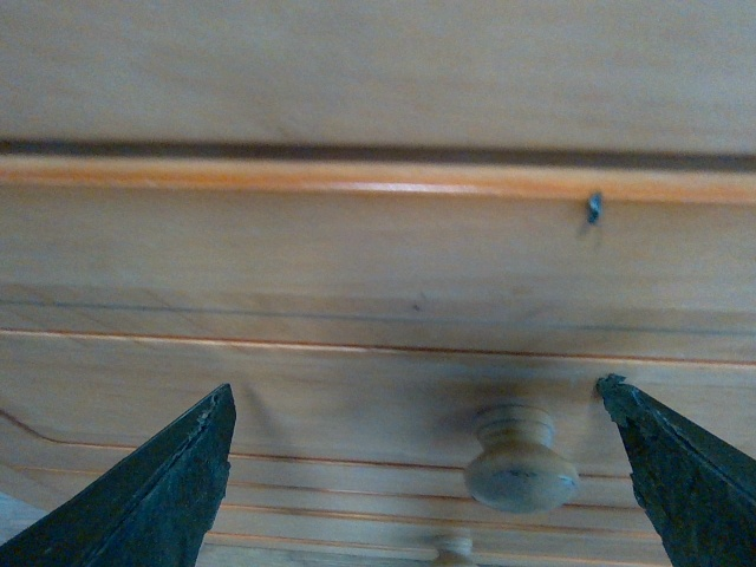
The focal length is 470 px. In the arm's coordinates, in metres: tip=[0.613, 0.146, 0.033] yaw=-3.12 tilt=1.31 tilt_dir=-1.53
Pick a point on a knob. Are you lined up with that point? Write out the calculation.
Knob: at (521, 461)
Spot straight below the gripper: (415, 394)
Error right in the image ≈ 0.022 m
Error up in the image ≈ -0.010 m
Image right, in the arm's axes = (cos(yaw), sin(yaw)) = (cos(-3.12), sin(-3.12)) = (-1.000, -0.022)
Image up, in the arm's axes = (-sin(yaw), cos(yaw)) = (0.022, -1.000)
Move = error right × image right + error up × image up = 0.022 × (-1.000, -0.022) + (-0.010) × (0.022, -1.000) = (-0.022, 0.010) m
Goal = tip + move = (0.613, 0.146) + (-0.022, 0.010) = (0.591, 0.156) m
Length of the move = √((-0.022)² + 0.010²) = 0.024 m
Lined up (within 0.02 m)? 0.024 ≥ 0.02, so no
